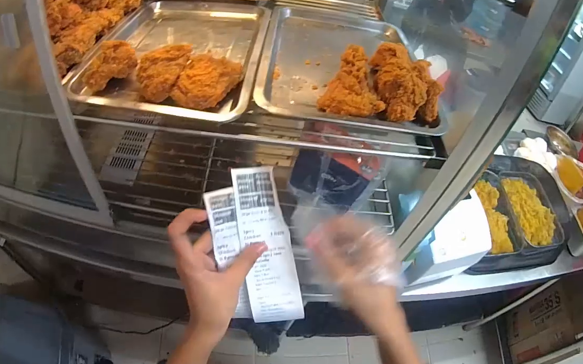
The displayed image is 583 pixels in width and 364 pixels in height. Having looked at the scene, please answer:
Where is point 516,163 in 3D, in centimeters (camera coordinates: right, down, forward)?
(77.2, -4.3, 92.9)

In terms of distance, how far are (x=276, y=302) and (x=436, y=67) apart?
28.67 inches

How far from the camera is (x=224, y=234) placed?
33.8cm

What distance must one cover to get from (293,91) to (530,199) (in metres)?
0.84

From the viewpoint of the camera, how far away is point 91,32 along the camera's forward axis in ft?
1.33

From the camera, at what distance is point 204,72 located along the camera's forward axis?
375 mm

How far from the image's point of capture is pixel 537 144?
3.355 feet

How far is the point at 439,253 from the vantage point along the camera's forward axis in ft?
1.84

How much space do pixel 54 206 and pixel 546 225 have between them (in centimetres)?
120.8

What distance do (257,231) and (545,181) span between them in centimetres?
103.4

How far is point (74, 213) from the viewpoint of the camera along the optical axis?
451 millimetres

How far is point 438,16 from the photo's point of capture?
1171mm

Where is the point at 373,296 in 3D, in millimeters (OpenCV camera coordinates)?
(77, 113, 297)

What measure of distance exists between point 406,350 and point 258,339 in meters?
0.88

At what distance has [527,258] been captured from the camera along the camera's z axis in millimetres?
723

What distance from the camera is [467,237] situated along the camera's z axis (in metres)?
0.58

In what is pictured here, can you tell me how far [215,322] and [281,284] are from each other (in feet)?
0.28

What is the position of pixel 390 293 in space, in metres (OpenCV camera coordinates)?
(0.097, 0.113, 0.304)
